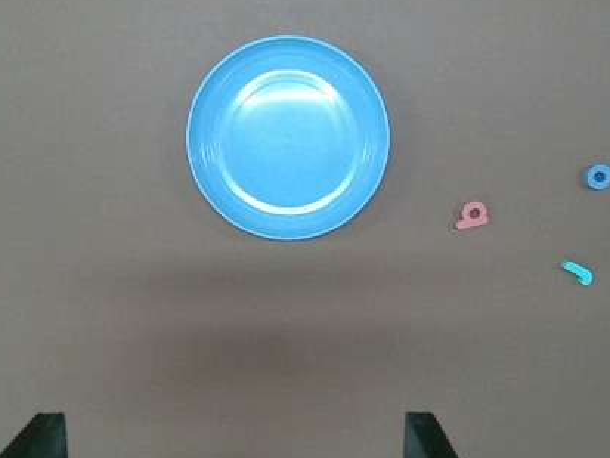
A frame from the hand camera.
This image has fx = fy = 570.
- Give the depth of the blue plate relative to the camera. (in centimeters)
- Roughly 57.4 centimetres.
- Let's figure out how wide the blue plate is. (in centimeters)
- The blue plate: about 19.7 centimetres.
